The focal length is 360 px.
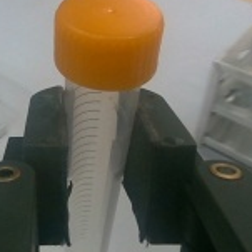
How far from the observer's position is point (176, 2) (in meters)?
0.424

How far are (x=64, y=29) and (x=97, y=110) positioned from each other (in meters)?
0.016

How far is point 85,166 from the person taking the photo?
0.079m

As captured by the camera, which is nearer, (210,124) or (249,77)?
(249,77)

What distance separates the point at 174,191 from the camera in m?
0.079

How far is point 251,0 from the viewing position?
1.528ft

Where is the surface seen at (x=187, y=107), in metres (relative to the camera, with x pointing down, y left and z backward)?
(-0.015, -0.047, -0.298)

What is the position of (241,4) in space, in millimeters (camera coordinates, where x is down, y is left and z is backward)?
(-135, -125, -425)

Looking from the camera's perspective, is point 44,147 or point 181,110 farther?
point 181,110

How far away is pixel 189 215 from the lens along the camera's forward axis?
81 mm

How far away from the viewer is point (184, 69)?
1.097 feet

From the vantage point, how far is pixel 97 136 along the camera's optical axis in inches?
2.84

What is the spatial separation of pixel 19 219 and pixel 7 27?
1.171 feet

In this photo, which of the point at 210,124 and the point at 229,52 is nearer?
the point at 229,52

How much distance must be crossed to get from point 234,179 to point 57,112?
3.8 centimetres

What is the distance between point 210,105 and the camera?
238 millimetres
